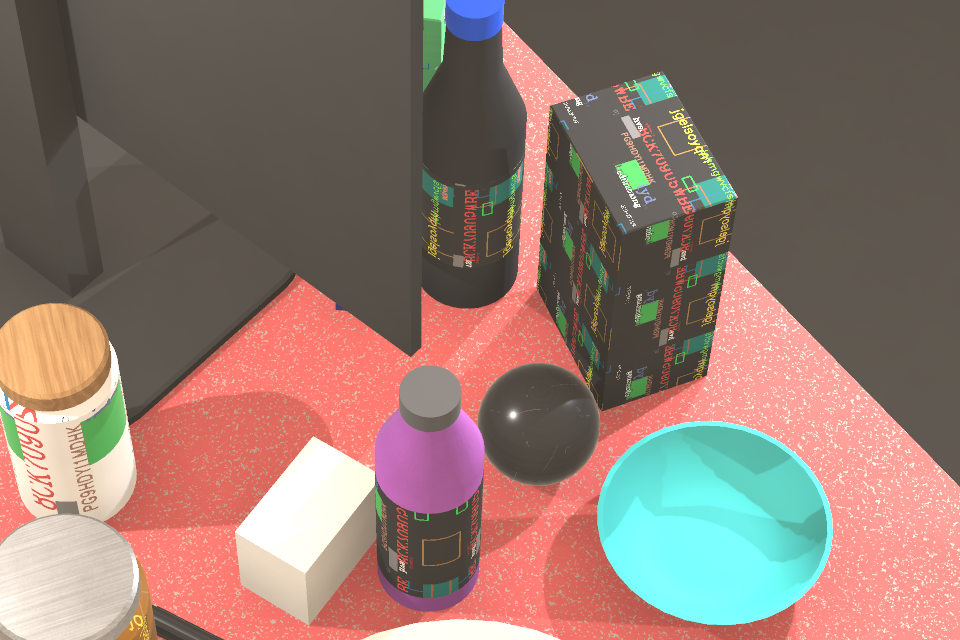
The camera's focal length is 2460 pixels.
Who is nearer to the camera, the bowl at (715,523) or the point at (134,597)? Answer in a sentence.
Comparing the bowl at (715,523) and the point at (134,597), the smaller distance from the camera belongs to the point at (134,597).
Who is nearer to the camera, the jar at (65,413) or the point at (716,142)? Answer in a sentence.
Comparing the jar at (65,413) and the point at (716,142), the smaller distance from the camera belongs to the jar at (65,413).
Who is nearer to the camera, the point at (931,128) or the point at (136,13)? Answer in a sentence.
Comparing the point at (931,128) and the point at (136,13), the smaller distance from the camera belongs to the point at (136,13).
